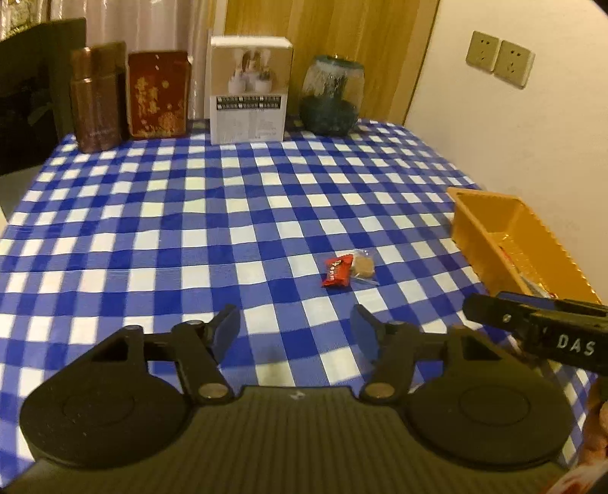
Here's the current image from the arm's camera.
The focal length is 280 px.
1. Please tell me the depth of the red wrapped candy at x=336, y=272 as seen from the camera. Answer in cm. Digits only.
26.7
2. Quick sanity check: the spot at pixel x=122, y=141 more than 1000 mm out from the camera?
No.
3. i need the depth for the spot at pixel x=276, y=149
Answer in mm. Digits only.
475
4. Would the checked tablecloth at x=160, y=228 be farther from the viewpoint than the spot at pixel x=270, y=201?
No.
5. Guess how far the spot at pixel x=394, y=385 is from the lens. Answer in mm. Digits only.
61
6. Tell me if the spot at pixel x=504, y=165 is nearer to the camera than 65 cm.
Yes.
